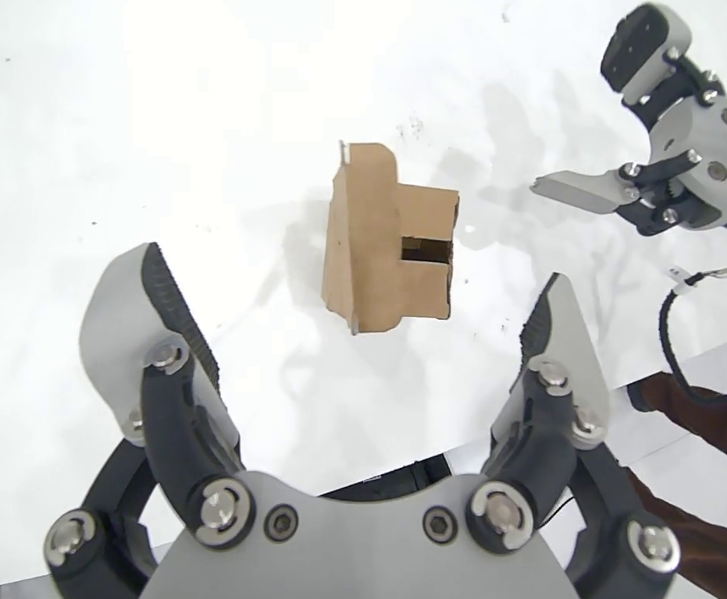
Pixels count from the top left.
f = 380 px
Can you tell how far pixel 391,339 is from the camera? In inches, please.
12.8

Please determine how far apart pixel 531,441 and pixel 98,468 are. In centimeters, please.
34.8

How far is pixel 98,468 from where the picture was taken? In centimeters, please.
29.9

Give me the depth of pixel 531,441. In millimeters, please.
76

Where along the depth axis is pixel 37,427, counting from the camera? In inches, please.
11.3

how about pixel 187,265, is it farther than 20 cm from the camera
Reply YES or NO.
YES

